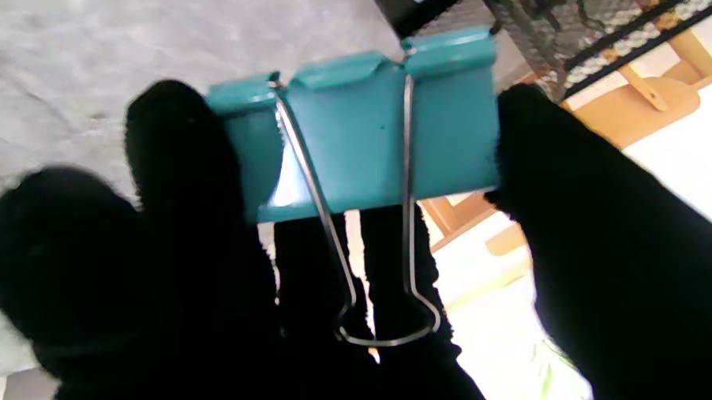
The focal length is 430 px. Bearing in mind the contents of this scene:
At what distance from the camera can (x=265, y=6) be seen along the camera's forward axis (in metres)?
0.202

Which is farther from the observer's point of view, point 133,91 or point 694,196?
point 694,196

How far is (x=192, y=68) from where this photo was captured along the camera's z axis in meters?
0.218

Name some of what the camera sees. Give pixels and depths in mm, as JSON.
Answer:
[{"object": "teal binder clip", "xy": [360, 132], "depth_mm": 78}]

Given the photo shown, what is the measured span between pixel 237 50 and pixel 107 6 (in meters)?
0.064

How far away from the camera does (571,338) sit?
0.066m

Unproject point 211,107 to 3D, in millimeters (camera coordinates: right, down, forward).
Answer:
(-26, -17, 79)

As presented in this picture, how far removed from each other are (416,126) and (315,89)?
1.9 centimetres

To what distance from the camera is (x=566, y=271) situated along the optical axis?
0.067 metres

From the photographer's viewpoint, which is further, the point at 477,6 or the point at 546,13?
the point at 477,6

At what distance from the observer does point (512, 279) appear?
1.332ft

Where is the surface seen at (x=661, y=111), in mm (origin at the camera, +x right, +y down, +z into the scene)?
(265, -77, 363)

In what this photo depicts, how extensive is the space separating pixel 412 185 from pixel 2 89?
0.189 meters

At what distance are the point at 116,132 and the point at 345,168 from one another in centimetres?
20.3

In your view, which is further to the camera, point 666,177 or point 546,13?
point 666,177

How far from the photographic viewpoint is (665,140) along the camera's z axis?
0.356 m

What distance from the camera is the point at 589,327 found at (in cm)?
6.4

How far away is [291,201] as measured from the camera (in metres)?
0.083
